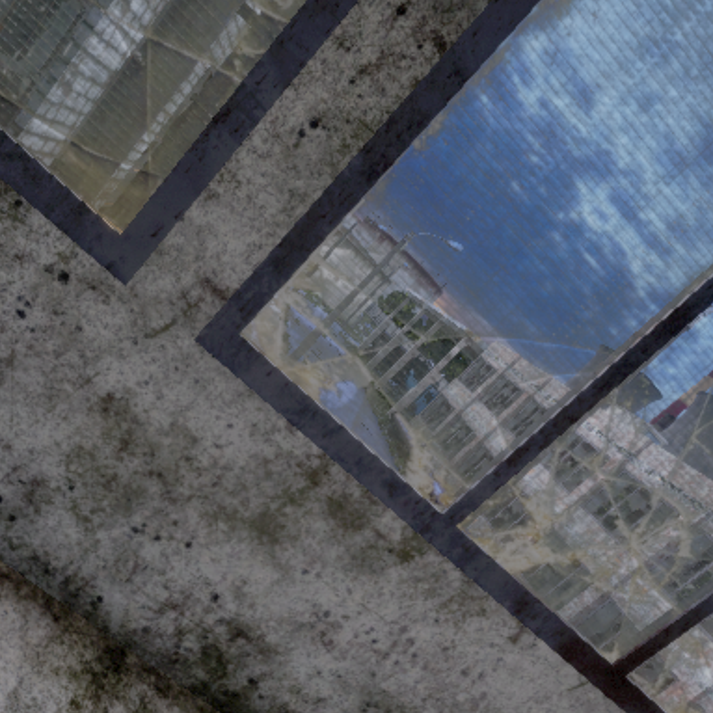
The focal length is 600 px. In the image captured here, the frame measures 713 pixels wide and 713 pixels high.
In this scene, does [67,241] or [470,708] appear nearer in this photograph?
[67,241]

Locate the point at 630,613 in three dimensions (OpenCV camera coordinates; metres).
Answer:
(8.45, 8.14, 19.09)

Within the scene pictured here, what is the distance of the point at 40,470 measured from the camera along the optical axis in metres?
1.38

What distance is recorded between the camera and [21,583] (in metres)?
1.42

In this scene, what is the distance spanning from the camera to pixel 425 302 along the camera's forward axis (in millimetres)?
52843

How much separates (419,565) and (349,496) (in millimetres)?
281

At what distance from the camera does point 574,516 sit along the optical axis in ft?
78.8

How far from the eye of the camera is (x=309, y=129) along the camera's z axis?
4.20ft

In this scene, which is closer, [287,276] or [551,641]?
[287,276]

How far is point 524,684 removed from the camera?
169 centimetres

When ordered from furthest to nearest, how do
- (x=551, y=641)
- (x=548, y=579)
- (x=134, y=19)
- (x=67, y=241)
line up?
(x=548, y=579) → (x=134, y=19) → (x=551, y=641) → (x=67, y=241)

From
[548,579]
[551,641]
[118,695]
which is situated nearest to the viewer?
[118,695]

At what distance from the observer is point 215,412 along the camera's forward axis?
4.58 feet

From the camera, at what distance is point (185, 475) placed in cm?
142

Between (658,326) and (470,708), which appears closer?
(658,326)

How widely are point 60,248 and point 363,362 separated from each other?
56634 mm

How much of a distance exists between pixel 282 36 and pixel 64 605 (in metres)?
1.46

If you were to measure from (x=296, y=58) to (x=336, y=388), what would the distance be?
3596cm

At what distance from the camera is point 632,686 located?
1726 millimetres

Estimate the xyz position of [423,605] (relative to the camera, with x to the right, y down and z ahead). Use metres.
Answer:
(0.18, 0.68, 1.59)

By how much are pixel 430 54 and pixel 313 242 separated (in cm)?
43

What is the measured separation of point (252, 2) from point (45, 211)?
44.1 feet

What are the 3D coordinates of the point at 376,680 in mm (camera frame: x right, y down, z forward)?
(54, 928, 1634)
